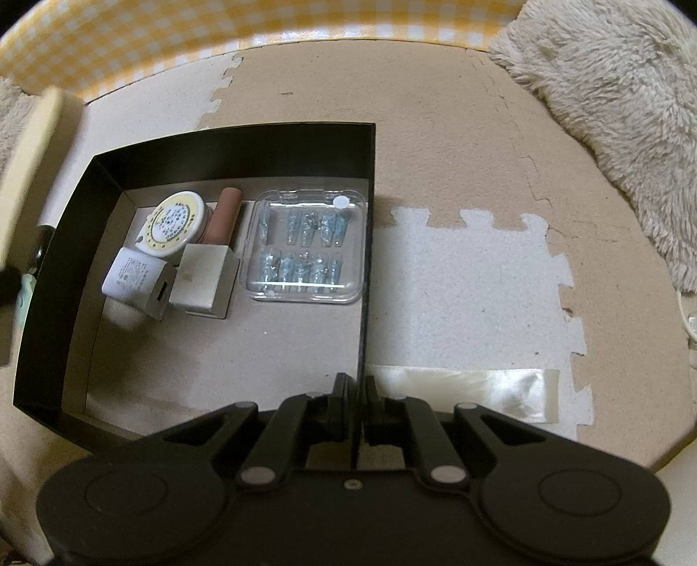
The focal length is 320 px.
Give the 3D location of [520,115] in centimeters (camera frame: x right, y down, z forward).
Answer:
(16.0, -18.2, 24.8)

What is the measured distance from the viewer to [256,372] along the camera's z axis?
0.17 meters

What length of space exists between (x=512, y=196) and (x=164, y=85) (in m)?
0.42

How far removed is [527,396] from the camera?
155mm

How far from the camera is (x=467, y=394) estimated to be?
163 millimetres

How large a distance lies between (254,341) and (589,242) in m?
0.25

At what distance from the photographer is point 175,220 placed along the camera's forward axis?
0.18 m

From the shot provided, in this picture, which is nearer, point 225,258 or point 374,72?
point 225,258

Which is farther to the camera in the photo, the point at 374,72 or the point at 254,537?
the point at 374,72

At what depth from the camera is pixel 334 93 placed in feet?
0.84

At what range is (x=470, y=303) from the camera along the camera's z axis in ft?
0.60

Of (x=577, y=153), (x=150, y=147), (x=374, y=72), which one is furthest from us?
(x=374, y=72)

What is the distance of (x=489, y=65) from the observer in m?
0.28

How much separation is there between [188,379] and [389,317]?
12.4cm

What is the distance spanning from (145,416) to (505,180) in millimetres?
300

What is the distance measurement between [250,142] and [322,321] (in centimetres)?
11.0

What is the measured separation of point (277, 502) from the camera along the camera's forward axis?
4.7cm

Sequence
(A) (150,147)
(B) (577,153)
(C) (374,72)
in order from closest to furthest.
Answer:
(A) (150,147), (B) (577,153), (C) (374,72)

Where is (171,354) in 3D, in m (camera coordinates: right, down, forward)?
(-0.113, 0.032, 0.174)

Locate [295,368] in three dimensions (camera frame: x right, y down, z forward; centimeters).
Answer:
(-3.3, 3.6, 17.2)

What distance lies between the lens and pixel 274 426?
73mm

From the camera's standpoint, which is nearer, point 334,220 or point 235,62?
point 334,220

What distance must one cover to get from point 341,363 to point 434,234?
0.328 feet
